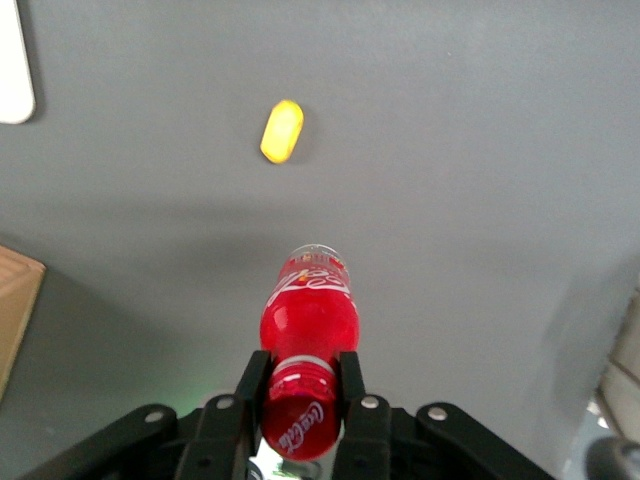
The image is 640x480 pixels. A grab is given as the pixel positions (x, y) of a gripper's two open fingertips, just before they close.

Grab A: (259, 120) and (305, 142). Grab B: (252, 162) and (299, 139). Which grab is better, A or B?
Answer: A

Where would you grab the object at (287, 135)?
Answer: [[261, 121], [304, 141]]

